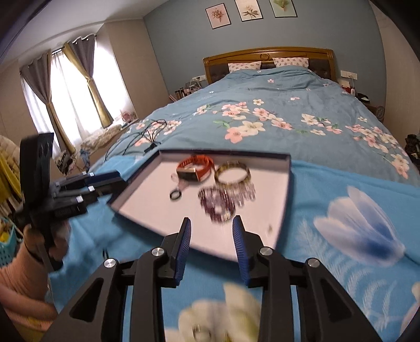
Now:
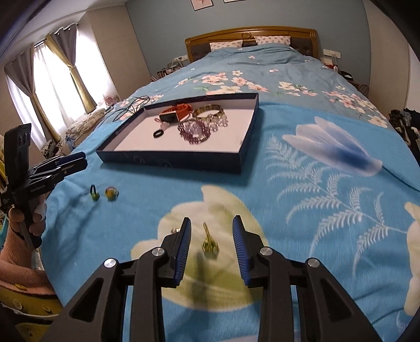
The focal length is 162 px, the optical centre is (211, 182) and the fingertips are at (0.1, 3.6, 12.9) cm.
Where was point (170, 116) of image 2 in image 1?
[188, 174]
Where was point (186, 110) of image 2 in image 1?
[207, 167]
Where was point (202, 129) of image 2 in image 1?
[226, 200]
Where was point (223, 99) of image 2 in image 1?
[250, 156]
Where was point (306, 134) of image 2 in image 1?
[339, 216]
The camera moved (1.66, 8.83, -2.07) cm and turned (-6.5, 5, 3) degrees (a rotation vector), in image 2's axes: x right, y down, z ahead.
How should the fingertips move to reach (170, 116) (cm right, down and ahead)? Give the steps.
Same point in image 1: (188, 174)
Lens distortion: too large to triangulate
Depth by eye: about 29.8 cm
Right of the camera: about -8.2 cm
Down from the camera: about -13.2 cm
Offset = (right, down, depth) - fingertips = (-8.2, -13.2, 29.8) - (0.1, 3.6, 12.9) = (-8.3, -16.8, 16.9) cm
Would the fingertips close on that exact spot? no
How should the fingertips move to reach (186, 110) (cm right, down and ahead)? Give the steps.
Same point in image 1: (207, 167)
Lens distortion: too large to triangulate
Depth by eye: about 30.6 cm
Right of the camera: about -5.1 cm
Down from the camera: about -14.6 cm
Offset = (right, down, depth) - fingertips = (-5.1, -14.6, 30.6) - (0.1, 3.6, 12.9) = (-5.2, -18.2, 17.7) cm
Would the fingertips close on that exact spot? no
